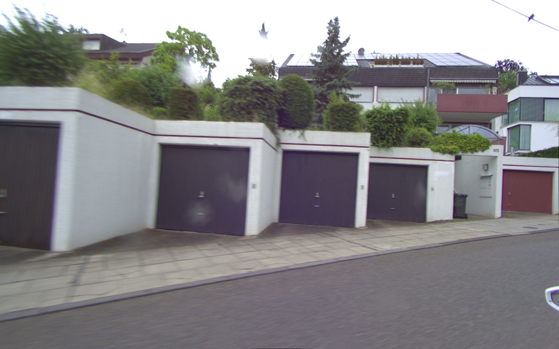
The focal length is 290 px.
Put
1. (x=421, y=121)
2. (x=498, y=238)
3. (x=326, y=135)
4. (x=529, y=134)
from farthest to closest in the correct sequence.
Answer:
(x=529, y=134) → (x=421, y=121) → (x=326, y=135) → (x=498, y=238)

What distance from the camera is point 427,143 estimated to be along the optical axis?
1177cm

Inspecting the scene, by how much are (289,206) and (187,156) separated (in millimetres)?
3554

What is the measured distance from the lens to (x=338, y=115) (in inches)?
360

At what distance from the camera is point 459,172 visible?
1491 cm

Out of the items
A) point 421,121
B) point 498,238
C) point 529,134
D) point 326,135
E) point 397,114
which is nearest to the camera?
point 498,238

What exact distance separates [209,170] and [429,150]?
840 centimetres

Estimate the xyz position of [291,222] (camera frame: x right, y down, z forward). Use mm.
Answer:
(297, 1381, 8943)

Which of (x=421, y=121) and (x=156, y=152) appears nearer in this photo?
(x=156, y=152)

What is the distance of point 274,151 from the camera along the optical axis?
9139 millimetres

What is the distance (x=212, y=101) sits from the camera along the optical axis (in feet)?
29.8

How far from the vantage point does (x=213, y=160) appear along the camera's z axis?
7253mm

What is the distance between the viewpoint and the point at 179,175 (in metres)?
7.41

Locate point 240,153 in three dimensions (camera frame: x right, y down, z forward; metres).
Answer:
(-1.03, -0.57, 7.23)

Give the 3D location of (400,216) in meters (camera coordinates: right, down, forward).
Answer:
(4.59, 1.49, 11.08)

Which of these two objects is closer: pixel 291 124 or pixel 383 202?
pixel 291 124

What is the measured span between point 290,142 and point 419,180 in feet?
18.4

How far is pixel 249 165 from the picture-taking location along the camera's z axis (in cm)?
702

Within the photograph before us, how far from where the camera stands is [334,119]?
30.1 feet

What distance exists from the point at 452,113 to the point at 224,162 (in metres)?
18.9

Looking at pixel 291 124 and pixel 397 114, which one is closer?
pixel 291 124

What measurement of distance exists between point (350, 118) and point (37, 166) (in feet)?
25.8

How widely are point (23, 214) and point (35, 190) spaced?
50cm
